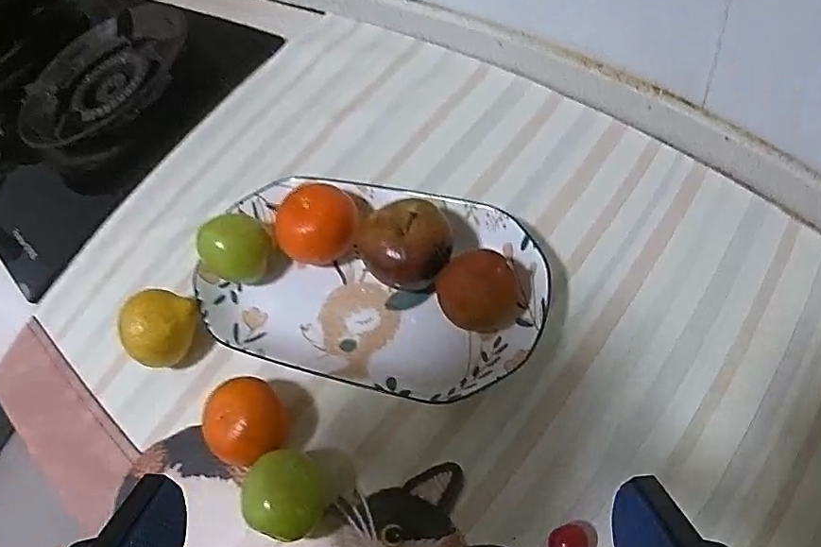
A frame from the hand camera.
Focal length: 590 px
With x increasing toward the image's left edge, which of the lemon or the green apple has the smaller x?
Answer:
the green apple
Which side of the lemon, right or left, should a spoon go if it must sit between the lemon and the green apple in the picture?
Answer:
right
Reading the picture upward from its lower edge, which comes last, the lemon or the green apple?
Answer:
the lemon
